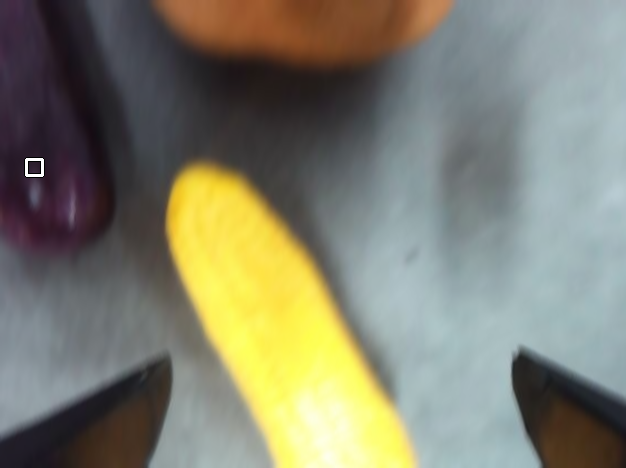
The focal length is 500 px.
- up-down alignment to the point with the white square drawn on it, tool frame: Up: 5.0 cm
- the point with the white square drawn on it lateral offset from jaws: Left: 7.9 cm
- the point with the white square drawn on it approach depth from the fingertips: 1.6 cm
